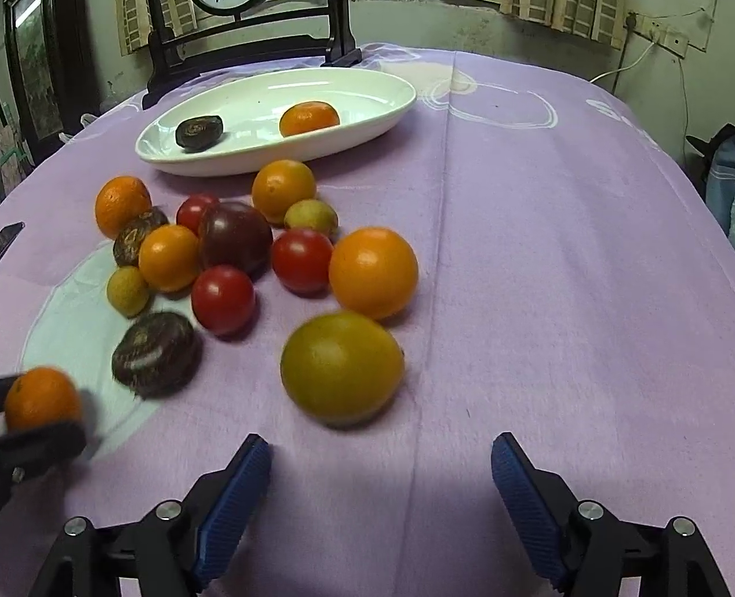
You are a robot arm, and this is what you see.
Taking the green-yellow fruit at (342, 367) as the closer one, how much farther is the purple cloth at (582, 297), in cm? 4.9cm
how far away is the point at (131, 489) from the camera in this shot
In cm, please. 10.4cm
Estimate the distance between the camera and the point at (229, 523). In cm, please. 7.2cm
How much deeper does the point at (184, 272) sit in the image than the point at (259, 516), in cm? 6.1cm
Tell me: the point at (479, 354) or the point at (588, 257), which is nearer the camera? The point at (479, 354)
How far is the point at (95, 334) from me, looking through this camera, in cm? 15.6cm
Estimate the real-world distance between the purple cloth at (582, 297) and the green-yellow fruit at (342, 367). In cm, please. 12.6cm
